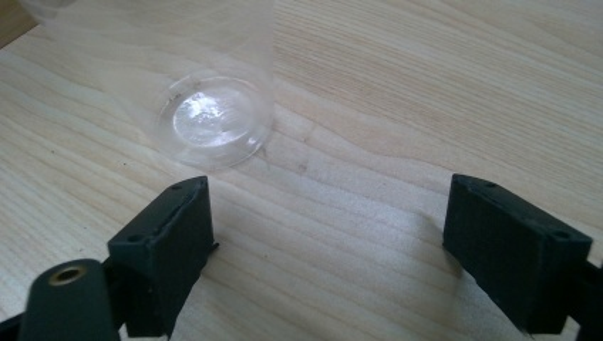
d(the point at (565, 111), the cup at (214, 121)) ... 14.7 cm
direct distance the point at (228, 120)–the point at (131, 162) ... 4.1 cm
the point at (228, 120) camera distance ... 12.1 cm
